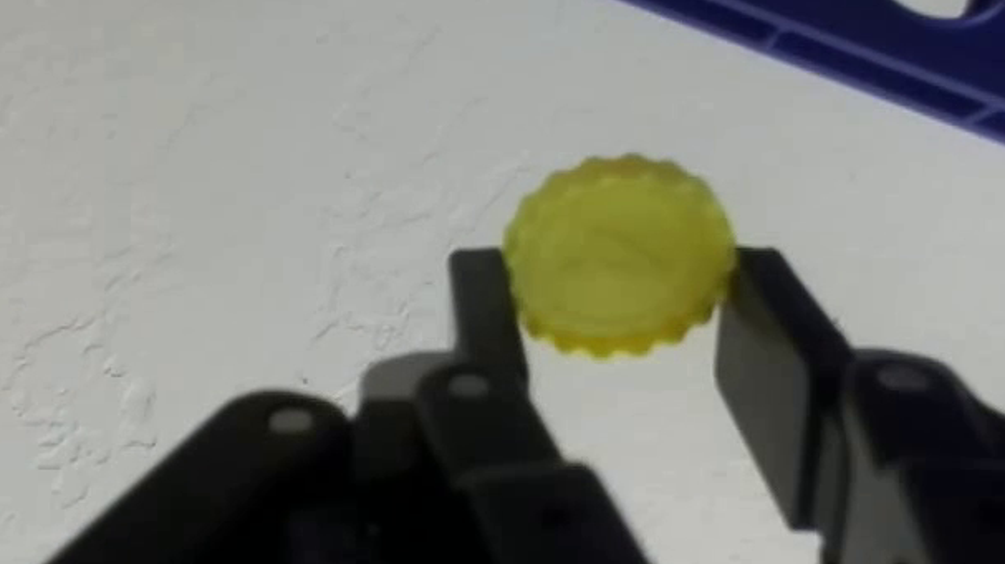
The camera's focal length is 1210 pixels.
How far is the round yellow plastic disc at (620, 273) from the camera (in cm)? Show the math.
Physical span ≈ 2.8 cm
Opposite edges: (610, 159), (628, 353)
Apparent span = √((628 - 610)² + (353 - 159)²) = 195 px
Distance = focal length × physical span / apparent span = 1210 × 2.8 / 195 = 17.4 cm
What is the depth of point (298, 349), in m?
0.338
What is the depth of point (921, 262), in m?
0.521
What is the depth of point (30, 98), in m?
0.290
